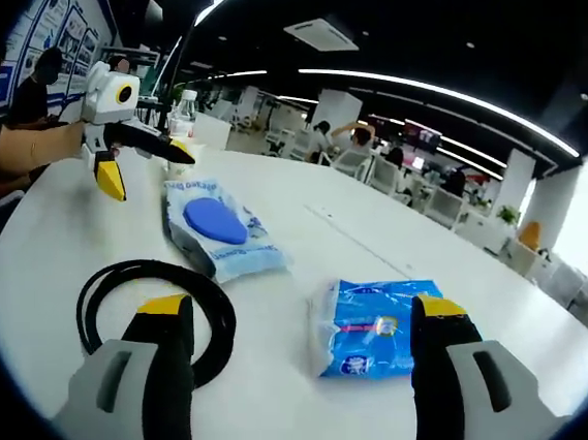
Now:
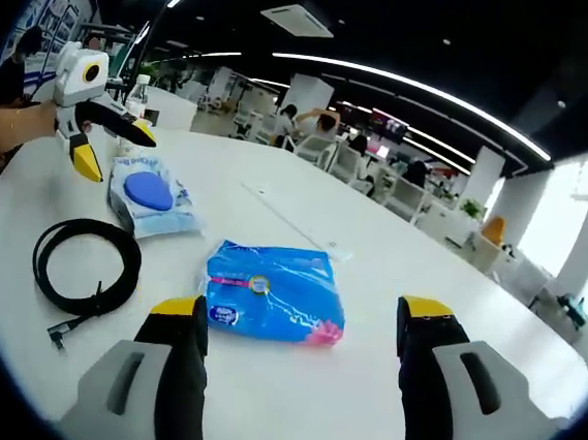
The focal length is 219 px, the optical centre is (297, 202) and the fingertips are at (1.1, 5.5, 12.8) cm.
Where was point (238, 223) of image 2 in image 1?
[320, 254]
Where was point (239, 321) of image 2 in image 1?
[369, 369]
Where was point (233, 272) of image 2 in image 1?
[359, 316]
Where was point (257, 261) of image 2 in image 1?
[387, 303]
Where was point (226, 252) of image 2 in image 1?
[352, 296]
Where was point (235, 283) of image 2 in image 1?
[363, 328]
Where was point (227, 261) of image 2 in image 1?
[354, 306]
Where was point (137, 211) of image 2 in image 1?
[212, 248]
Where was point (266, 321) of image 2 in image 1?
[393, 363]
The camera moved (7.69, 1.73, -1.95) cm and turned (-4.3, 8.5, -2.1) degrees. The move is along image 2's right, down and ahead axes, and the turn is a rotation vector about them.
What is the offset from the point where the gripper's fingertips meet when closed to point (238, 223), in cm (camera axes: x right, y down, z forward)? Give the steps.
Match in image 1: (320, 254)
Lens distortion: small
With the camera's turn undone = (320, 254) rotated by (4.3, -8.5, 2.1) degrees = (286, 237)
Disparity in x = 286 - 238 = 48 px
Pixels from centre = 286 - 297 = -11 px
Depth = (focal length * move right - pixels from centre * move ahead) / disparity = (219 * 7.69 - (-11) * (-1.95)) / 48 = (1684.11 - 21.45) / 48 = 1662.66 / 48 = 34.6 cm
Right of the camera: about -9.6 cm
Down from the camera: about 3.5 cm
From the fingertips = (right, down, depth) - fingertips = (-9.6, 3.5, 34.6) - (1.1, 5.5, 12.8) = (-10.7, -2.0, 21.8) cm
Between the fingers? no
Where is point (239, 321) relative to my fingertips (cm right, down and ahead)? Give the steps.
Match in image 1: (369, 369)
Lens distortion: too large to triangulate
Estimated depth: about 15.5 cm
Right of the camera: about -4.7 cm
Down from the camera: about 9.7 cm
From the fingertips = (right, down, depth) - fingertips = (-4.7, 9.7, 15.5) - (1.1, 5.5, 12.8) = (-5.8, 4.2, 2.7) cm
Between the fingers? no
